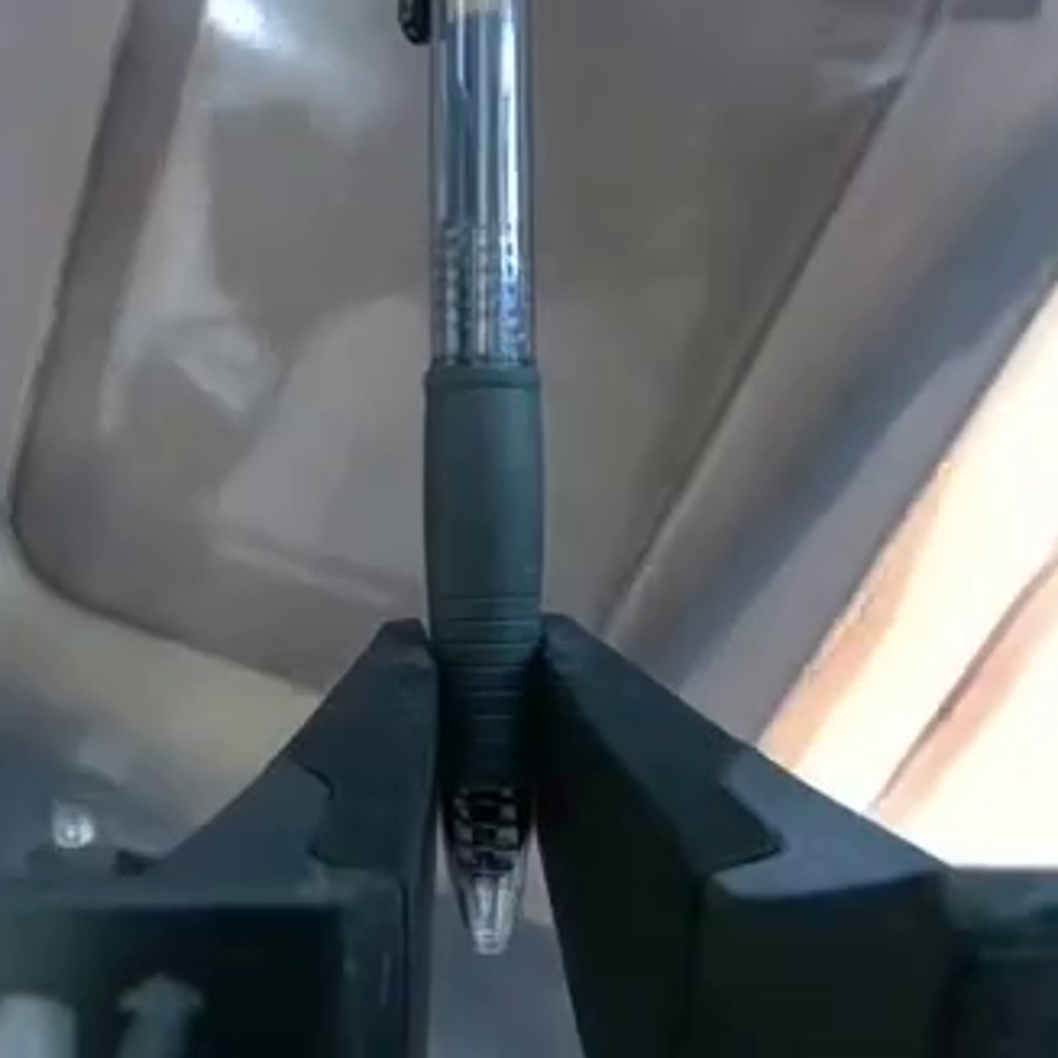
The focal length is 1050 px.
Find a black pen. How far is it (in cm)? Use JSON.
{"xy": [473, 318], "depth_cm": 10.1}
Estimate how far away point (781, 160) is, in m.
0.179
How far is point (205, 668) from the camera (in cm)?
22.6
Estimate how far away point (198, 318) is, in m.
0.194
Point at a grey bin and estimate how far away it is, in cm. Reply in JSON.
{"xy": [308, 380], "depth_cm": 19.8}
